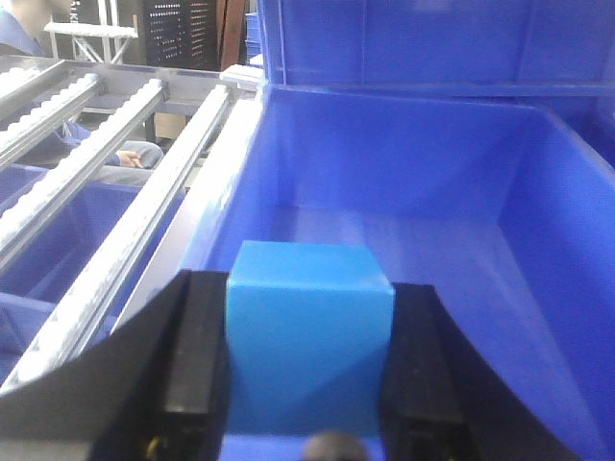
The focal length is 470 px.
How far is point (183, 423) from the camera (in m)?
0.077
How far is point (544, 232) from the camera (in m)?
0.524
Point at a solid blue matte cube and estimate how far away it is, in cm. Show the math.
Location: (310, 306)
Edge pixels: (227, 336), (387, 343)
Span in the image = √((387 − 227)² + (343 − 336)²) = 160 px
Real span ≈ 3.2 cm
Distance = focal length × real span / span in the image = 470 × 3.2 / 160 = 9.4 cm
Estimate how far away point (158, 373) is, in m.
0.079
